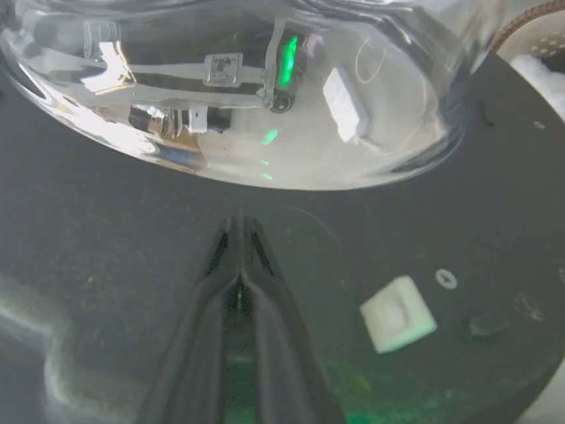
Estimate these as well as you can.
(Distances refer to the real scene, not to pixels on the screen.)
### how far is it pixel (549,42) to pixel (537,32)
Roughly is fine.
23 millimeters

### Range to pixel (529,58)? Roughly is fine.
381 millimeters

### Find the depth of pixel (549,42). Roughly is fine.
393 millimeters

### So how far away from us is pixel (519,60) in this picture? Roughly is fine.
387 millimeters

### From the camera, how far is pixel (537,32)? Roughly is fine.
384 millimeters

